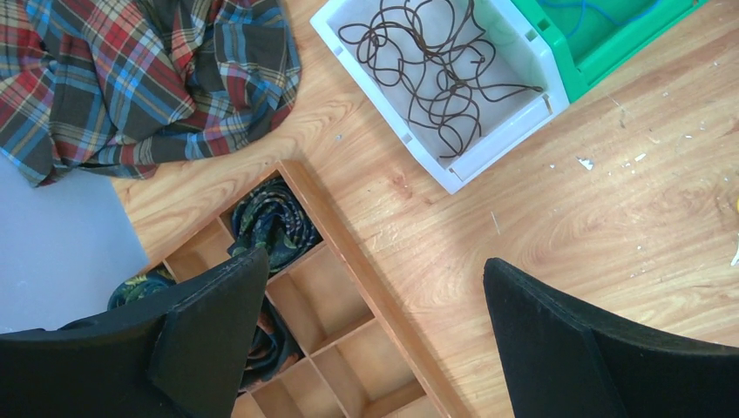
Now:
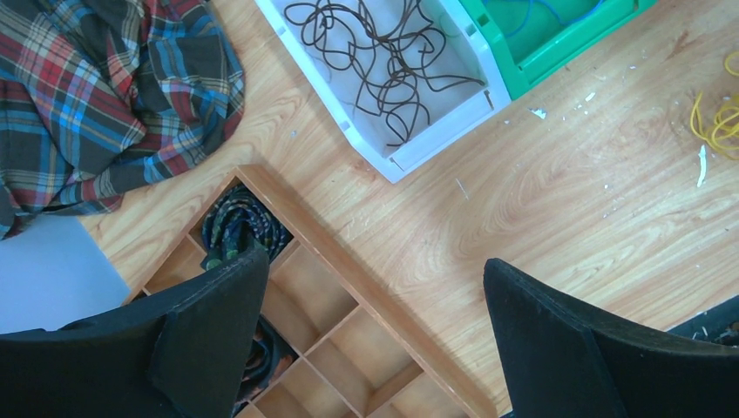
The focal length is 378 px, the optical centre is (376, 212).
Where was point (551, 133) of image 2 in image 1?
[594, 185]
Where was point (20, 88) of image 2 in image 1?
[84, 46]
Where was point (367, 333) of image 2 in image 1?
[374, 345]
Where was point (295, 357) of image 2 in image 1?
[301, 356]
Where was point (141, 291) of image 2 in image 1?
[161, 263]
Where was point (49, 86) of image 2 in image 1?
[112, 49]
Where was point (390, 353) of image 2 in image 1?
[393, 369]
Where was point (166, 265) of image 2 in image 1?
[190, 242]
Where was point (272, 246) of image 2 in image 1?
[299, 245]
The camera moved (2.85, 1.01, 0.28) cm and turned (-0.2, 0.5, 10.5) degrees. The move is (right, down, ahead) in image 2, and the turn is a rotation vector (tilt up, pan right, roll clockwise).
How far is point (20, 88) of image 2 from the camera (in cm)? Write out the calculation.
Same point in image 1: (84, 46)
Lens distortion: small
Corrected for the turn = (84, 46) rotated by (0.2, -0.5, -10.5) degrees = (53, 100)
Disparity in x = 53 - 20 = 33 px
Pixels from centre = 53 - 376 = -323 px
Depth = (focal length · move right - pixels from centre · move ahead) / disparity = (378 · 2.85 - (-323) · 0.28) / 33 = (1077.3 - (-90.44)) / 33 = 1167.74 / 33 = 35.4 cm
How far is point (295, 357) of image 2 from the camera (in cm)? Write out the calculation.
Same point in image 1: (301, 356)
Lens distortion: small
Corrected for the turn = (301, 356) rotated by (0.2, -0.5, -10.5) degrees = (325, 366)
Disparity in x = 325 - 295 = 30 px
Pixels from centre = 325 - 376 = -51 px
Depth = (focal length · move right - pixels from centre · move ahead) / disparity = (378 · 2.85 - (-51) · 0.28) / 30 = (1077.3 - (-14.28)) / 30 = 1091.58 / 30 = 36.4 cm
